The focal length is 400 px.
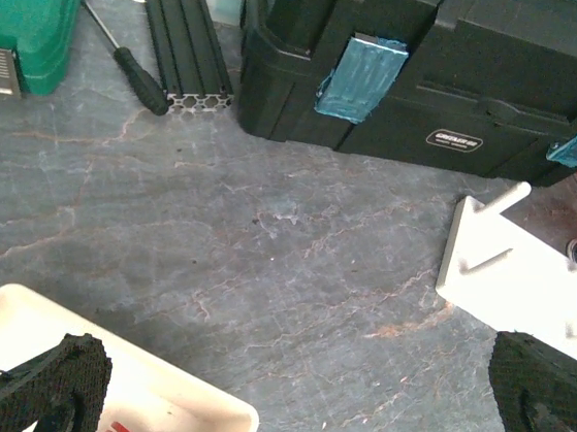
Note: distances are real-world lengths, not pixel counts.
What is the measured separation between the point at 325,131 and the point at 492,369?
0.315 m

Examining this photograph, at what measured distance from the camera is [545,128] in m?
0.374

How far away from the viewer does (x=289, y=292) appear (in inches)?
12.79

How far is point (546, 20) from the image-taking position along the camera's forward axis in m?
0.295

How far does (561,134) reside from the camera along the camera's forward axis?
0.378 metres

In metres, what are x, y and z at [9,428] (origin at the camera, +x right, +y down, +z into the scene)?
(-0.046, 0.035, 0.066)

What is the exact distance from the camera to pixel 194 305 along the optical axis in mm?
297

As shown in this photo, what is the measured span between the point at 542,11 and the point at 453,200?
0.643 feet

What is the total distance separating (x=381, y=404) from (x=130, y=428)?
0.586 feet

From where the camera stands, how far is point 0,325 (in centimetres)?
21.0

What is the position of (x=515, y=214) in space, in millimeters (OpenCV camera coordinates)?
(264, -1, 457)

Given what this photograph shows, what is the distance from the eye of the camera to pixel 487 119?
1.172 feet

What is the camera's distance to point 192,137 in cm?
37.2

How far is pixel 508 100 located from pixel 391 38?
133mm

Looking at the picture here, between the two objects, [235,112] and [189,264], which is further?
[235,112]

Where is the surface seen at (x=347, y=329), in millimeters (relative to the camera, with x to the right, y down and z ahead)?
(48, 93, 323)

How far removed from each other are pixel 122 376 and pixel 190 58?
0.291 metres

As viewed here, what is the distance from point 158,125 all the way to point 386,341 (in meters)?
0.274

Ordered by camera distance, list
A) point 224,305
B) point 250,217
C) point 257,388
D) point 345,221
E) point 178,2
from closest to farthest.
1. point 257,388
2. point 224,305
3. point 250,217
4. point 345,221
5. point 178,2

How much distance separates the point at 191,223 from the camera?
1.082ft

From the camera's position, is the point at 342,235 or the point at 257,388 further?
the point at 342,235

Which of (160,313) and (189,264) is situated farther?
(189,264)

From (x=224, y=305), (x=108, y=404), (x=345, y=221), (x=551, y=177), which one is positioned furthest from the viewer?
(x=551, y=177)
